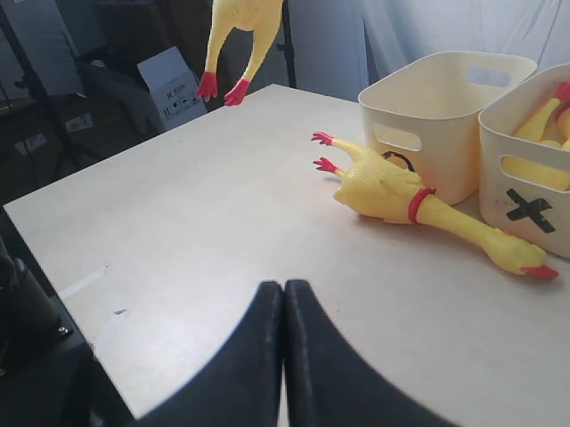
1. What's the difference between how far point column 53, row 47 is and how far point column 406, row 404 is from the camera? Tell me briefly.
Close to 210.1 centimetres.
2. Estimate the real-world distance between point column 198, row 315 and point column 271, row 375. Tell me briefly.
About 48.6 centimetres apart.
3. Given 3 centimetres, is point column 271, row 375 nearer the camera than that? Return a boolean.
False
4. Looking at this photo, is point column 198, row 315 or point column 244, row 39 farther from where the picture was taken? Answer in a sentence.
I'd go with point column 244, row 39.
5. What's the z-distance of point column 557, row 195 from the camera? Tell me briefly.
46.3 centimetres or so.
